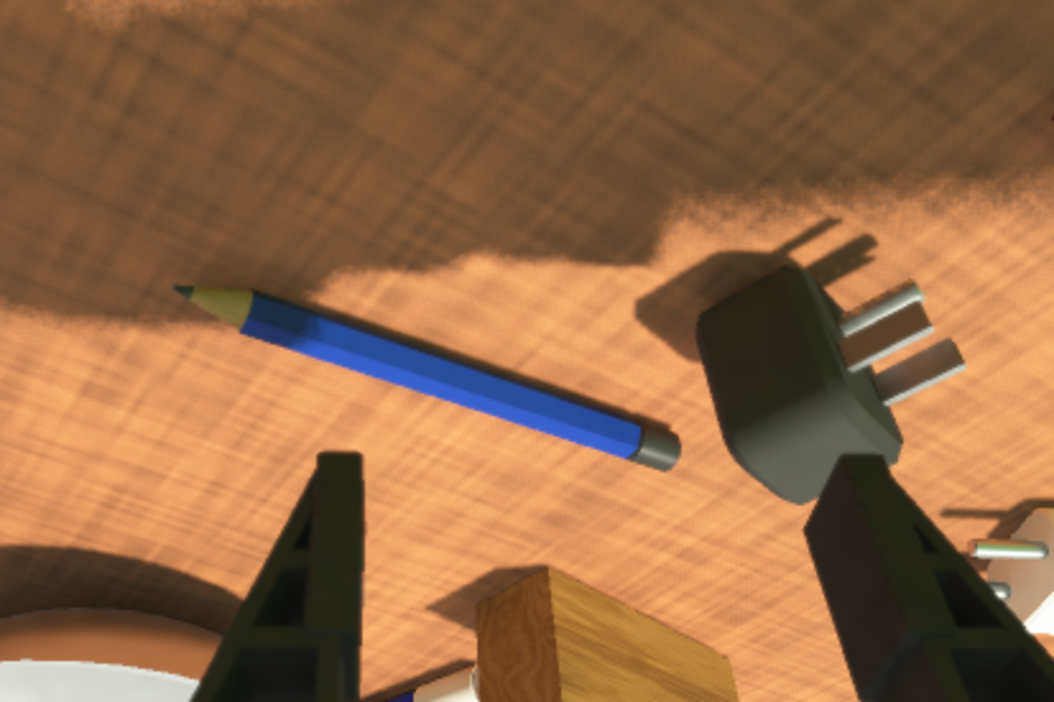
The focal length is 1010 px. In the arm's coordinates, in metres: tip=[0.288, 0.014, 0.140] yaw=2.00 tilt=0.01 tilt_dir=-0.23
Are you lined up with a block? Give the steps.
Block: pixel (611, 700)
Where the gripper would land: (553, 228)
Error right in the image ~ 0.025 m
Error up in the image ~ -0.129 m
Image right, in the arm's axes = (cos(yaw), sin(yaw)) = (cos(2.00), sin(2.00)) = (-0.416, 0.909)
Image up, in the arm's axes = (-sin(yaw), cos(yaw)) = (-0.909, -0.416)
Move = error right * image right + error up * image up = 0.025 * (-0.416, 0.909) + (-0.129) * (-0.909, -0.416) = (0.107, 0.076) m
Goal = tip + move = (0.288, 0.014) + (0.107, 0.076) = (0.395, 0.090) m
Length of the move = sqrt(0.107**2 + 0.076**2) = 0.131 m
Lined up (within 0.02 m)? 0.131 >= 0.02, so no
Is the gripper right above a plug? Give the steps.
Plug: pixel (812, 376)
Where the gripper would land: (553, 228)
Error right in the image ~ 0.041 m
Error up in the image ~ -0.007 m
Image right, in the arm's axes = (cos(yaw), sin(yaw)) = (cos(2.00), sin(2.00)) = (-0.416, 0.909)
Image up, in the arm's axes = (-sin(yaw), cos(yaw)) = (-0.909, -0.416)
Move = error right * image right + error up * image up = 0.041 * (-0.416, 0.909) + (-0.007) * (-0.909, -0.416) = (-0.011, 0.040) m
Goal = tip + move = (0.288, 0.014) + (-0.011, 0.040) = (0.277, 0.054) m
Length of the move = sqrt((-0.011)**2 + 0.040**2) = 0.041 m
Lined up (within 0.02 m)? 0.041 >= 0.02, so no
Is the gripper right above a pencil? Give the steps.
Pencil: pixel (437, 373)
Where the gripper would land: (553, 228)
Error right in the image ~ -0.020 m
Error up in the image ~ -0.032 m
Image right, in the arm's axes = (cos(yaw), sin(yaw)) = (cos(2.00), sin(2.00)) = (-0.416, 0.909)
Image up, in the arm's axes = (-sin(yaw), cos(yaw)) = (-0.909, -0.416)
Move = error right * image right + error up * image up = -0.020 * (-0.416, 0.909) + (-0.032) * (-0.909, -0.416) = (0.037, -0.005) m
Goal = tip + move = (0.288, 0.014) + (0.037, -0.005) = (0.325, 0.009) m
Length of the move = sqrt(0.037**2 + (-0.005)**2) = 0.037 m
Lined up (within 0.02 m)? 0.037 >= 0.02, so no
